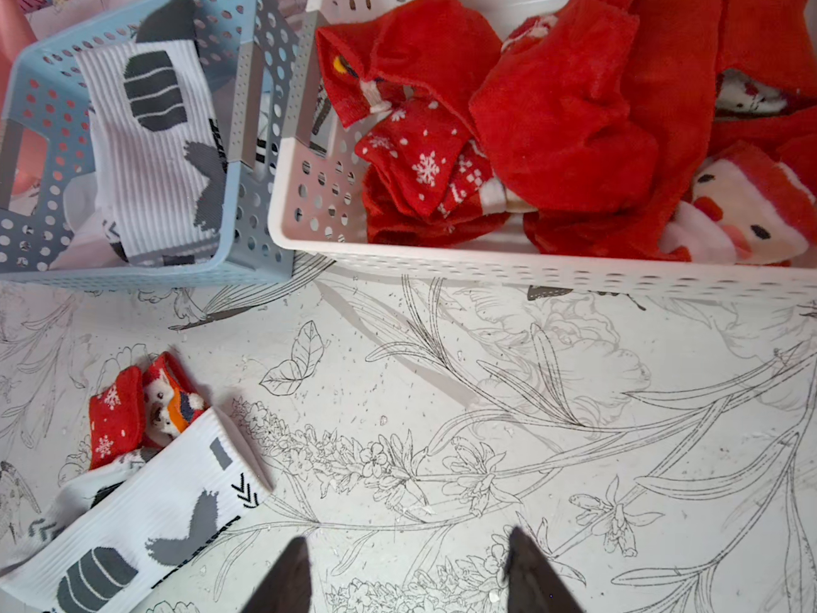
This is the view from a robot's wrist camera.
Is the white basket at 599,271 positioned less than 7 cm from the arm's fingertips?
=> No
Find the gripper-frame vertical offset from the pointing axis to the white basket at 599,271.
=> Up by 2.2 cm
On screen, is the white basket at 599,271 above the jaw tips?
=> Yes
